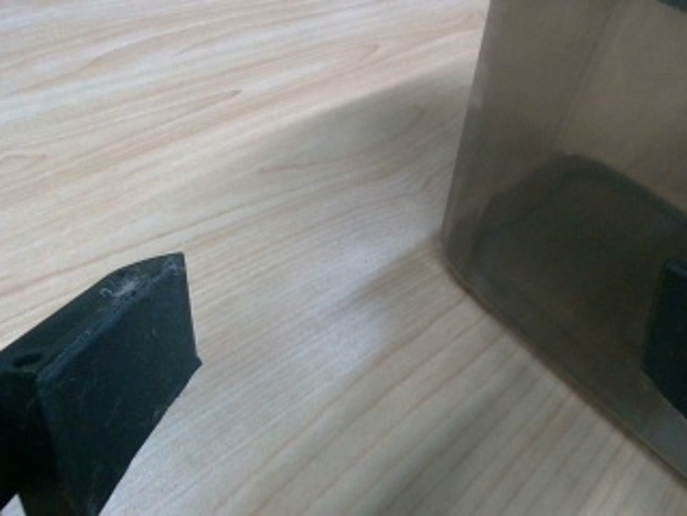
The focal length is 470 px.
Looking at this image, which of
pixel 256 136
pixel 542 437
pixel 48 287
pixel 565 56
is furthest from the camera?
pixel 256 136

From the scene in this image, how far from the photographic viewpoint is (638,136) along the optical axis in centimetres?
10.6

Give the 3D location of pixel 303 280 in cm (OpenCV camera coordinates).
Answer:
(-1.4, 0.8, 17.2)

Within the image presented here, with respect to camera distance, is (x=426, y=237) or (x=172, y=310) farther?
(x=426, y=237)

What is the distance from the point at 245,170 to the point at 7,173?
9.2cm

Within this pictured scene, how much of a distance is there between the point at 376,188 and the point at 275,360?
92 millimetres

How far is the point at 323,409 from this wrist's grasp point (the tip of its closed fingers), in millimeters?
53

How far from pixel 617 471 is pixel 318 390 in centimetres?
9.5

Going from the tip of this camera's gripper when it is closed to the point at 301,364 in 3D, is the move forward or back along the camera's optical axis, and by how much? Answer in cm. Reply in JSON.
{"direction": "forward", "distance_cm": 3.8}

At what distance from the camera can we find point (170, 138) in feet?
0.70

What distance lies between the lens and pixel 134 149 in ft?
0.68

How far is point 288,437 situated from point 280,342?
0.03 meters

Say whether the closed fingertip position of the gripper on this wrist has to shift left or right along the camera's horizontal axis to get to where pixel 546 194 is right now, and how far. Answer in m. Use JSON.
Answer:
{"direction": "right", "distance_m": 0.042}

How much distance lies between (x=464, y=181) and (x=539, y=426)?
0.08 m

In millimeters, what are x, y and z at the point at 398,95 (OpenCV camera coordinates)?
(30, -89, 255)

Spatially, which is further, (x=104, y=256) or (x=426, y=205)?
(x=426, y=205)

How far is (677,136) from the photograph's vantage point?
0.10m

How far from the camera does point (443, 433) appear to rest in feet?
0.46

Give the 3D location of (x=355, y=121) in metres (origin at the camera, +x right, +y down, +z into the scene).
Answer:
(0.006, -0.069, 0.236)

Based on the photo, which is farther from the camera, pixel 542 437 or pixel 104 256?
pixel 104 256

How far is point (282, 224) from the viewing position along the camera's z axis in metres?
0.19

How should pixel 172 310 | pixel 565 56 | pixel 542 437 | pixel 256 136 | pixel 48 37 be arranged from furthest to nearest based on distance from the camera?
pixel 48 37 > pixel 256 136 > pixel 542 437 > pixel 565 56 > pixel 172 310

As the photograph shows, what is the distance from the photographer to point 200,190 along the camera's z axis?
0.20 m

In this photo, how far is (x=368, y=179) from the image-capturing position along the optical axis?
20.9 centimetres

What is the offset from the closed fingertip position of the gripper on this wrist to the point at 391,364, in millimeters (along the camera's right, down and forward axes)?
(-1, 27, 40)

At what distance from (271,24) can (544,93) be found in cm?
22.2

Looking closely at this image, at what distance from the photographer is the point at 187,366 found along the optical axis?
0.295 feet
